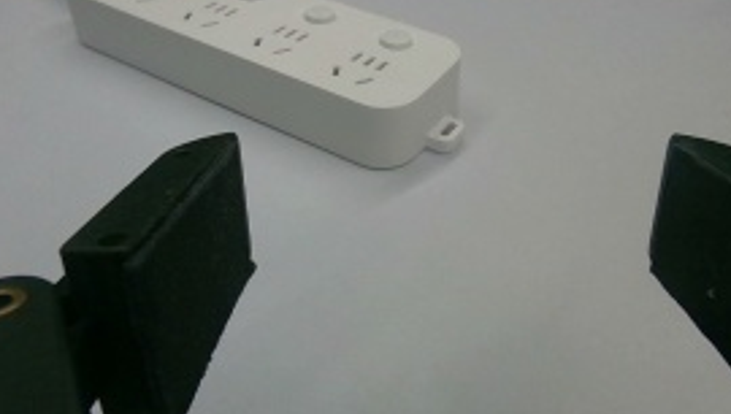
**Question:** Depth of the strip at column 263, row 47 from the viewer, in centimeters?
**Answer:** Its depth is about 26.2 cm.

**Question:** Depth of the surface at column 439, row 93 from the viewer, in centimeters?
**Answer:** Its depth is about 25.3 cm.

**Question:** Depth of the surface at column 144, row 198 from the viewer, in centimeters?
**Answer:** Its depth is about 8.7 cm.

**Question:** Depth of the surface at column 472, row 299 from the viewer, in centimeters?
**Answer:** Its depth is about 20.1 cm.

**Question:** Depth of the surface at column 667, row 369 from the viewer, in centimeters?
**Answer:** Its depth is about 17.9 cm.

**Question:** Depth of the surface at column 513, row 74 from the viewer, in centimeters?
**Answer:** Its depth is about 30.9 cm.

